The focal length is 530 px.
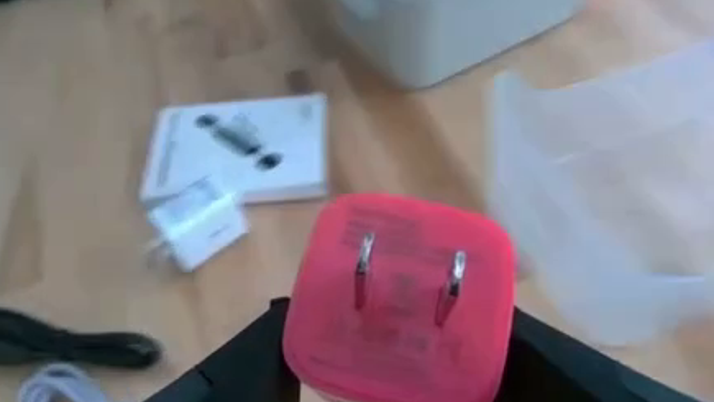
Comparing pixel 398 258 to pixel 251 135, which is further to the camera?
pixel 251 135

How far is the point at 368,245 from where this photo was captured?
0.080 m

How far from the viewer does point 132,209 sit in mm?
338

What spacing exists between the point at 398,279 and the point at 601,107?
33.8cm

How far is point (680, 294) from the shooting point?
0.276m

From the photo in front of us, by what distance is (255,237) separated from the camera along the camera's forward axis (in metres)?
0.316

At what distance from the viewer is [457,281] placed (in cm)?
7.8

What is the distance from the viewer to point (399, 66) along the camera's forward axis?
1.254 ft

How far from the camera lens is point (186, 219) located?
0.949 ft

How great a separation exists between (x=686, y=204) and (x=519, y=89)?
0.134m

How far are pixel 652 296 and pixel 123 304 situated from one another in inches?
11.20

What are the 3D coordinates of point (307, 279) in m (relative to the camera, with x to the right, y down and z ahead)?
(-0.008, 0.012, 0.083)

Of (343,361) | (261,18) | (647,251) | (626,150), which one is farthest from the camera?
(261,18)

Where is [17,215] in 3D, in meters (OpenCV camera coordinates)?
(-0.224, 0.010, 0.345)

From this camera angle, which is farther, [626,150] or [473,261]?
[626,150]

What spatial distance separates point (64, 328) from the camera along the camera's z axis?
270 mm

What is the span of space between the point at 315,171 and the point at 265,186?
0.033 m

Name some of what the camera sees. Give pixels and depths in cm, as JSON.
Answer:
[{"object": "small pink plastic plug cube", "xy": [401, 307], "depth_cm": 8.0}]
